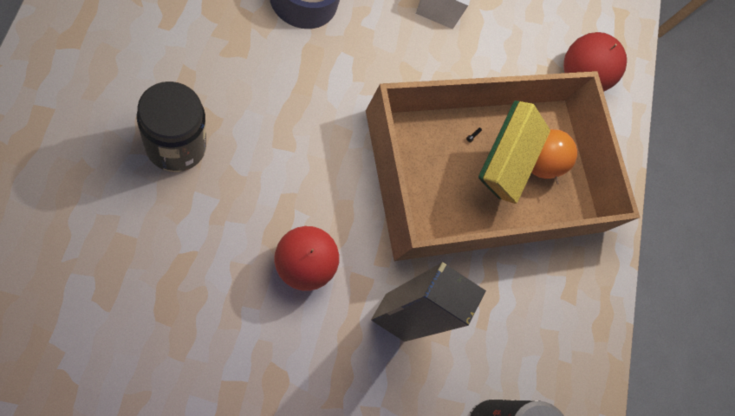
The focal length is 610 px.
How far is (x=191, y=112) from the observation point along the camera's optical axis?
2.073ft

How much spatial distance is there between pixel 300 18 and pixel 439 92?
7.95 inches

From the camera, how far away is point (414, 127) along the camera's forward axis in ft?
2.63

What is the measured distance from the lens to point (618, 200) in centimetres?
78.2

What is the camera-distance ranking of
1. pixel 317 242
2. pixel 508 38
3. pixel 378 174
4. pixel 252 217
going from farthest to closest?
pixel 508 38, pixel 378 174, pixel 252 217, pixel 317 242

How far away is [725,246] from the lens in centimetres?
170.1

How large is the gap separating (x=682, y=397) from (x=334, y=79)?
4.233 feet

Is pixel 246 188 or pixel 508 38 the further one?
pixel 508 38

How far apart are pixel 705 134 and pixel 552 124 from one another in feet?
3.93

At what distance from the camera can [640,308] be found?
5.198ft

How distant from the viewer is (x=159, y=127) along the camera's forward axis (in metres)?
0.62

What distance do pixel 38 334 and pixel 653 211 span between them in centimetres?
153.7

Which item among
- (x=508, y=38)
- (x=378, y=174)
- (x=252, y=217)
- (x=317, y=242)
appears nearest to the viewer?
(x=317, y=242)

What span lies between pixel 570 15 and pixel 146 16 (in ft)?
1.97

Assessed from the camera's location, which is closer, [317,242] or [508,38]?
[317,242]

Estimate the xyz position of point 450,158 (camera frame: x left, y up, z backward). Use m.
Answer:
(-0.108, 0.065, -0.800)

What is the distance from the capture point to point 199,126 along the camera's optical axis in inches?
25.26

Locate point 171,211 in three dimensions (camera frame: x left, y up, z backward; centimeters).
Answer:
(22.4, -0.4, -70.1)

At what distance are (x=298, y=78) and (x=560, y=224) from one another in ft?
1.22

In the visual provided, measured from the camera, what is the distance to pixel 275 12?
2.635 ft

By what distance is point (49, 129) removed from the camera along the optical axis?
2.279 feet

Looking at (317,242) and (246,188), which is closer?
(317,242)

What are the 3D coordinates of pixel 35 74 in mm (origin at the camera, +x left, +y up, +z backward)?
(383, 155, -708)
